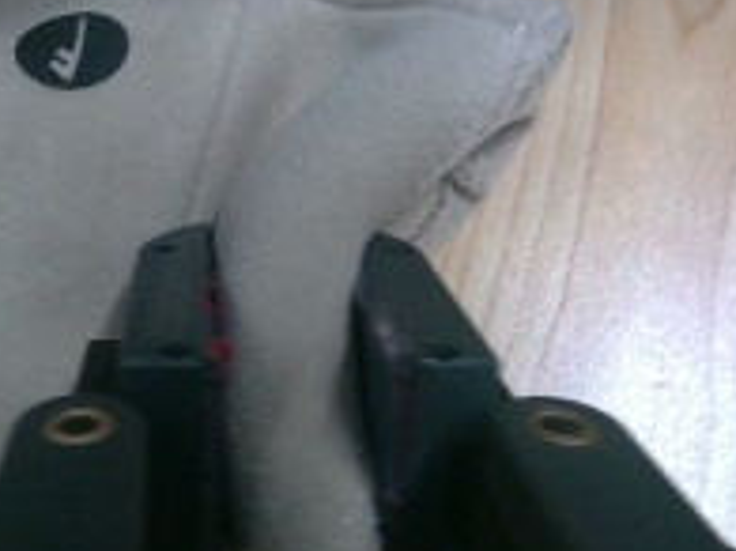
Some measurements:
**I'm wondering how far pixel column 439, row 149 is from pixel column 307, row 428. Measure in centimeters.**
4

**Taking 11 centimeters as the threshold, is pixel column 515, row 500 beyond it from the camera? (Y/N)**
N

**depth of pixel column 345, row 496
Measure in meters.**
0.08

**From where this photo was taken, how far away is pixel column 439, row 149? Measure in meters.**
0.11

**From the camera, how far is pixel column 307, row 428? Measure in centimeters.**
8

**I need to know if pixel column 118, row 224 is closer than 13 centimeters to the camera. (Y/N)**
Y

